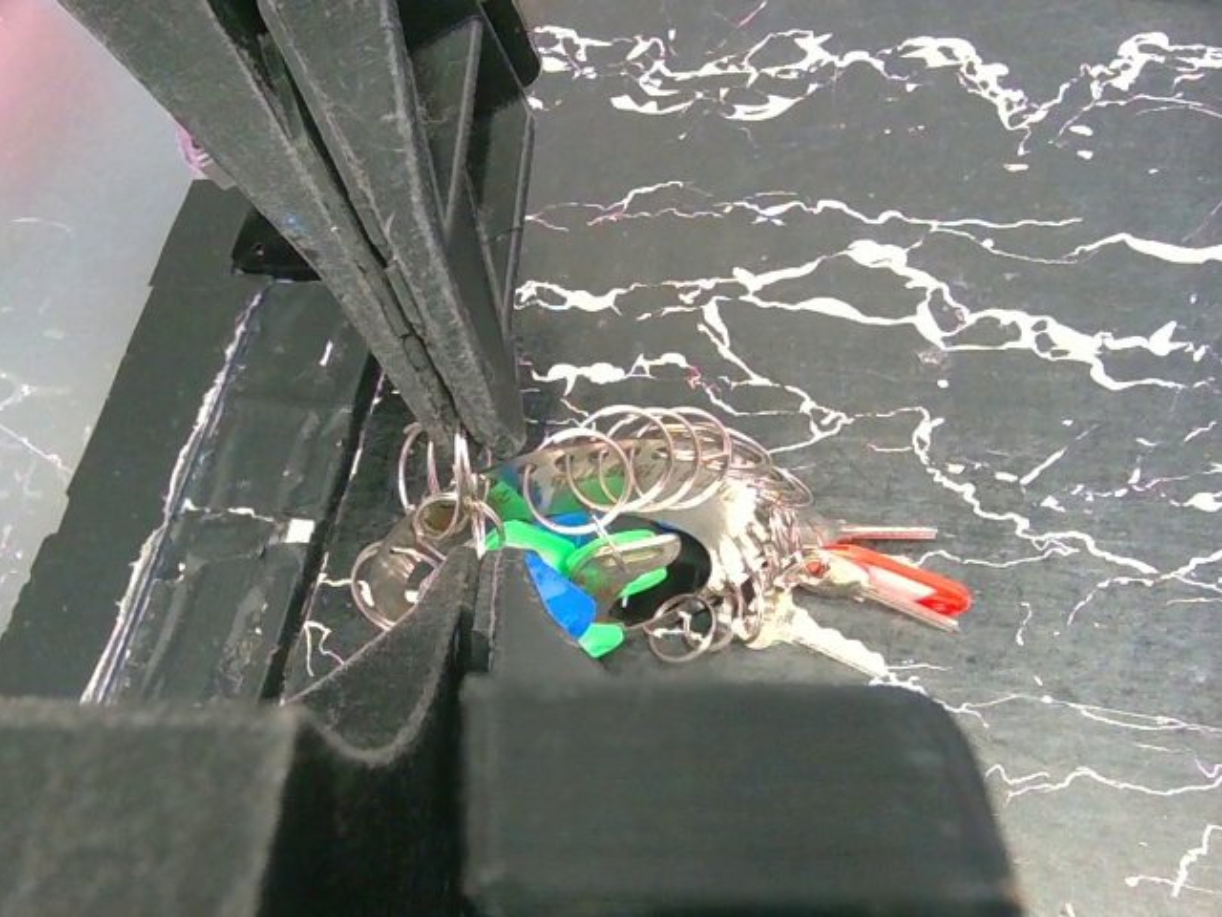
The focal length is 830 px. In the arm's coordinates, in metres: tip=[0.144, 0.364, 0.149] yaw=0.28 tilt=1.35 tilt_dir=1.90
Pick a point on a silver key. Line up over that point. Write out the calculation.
Silver key: at (837, 577)
Going straight down, the gripper lands at: (588, 705)
Offset right in the picture ≈ 0.082 m
Offset up in the picture ≈ 0.034 m
Picture right, in the arm's axes = (cos(yaw), sin(yaw)) = (cos(0.28), sin(0.28)) = (0.961, 0.276)
Picture up, in the arm's axes = (-sin(yaw), cos(yaw)) = (-0.276, 0.961)
Move = offset right × picture right + offset up × picture up = 0.082 × (0.961, 0.276) + 0.034 × (-0.276, 0.961) = (0.069, 0.055) m
Goal = tip + move = (0.144, 0.364) + (0.069, 0.055) = (0.213, 0.419) m
Length of the move = √(0.069² + 0.055²) = 0.088 m
Lined up before the move (within 0.02 m)? 0.088 ≥ 0.02, so no
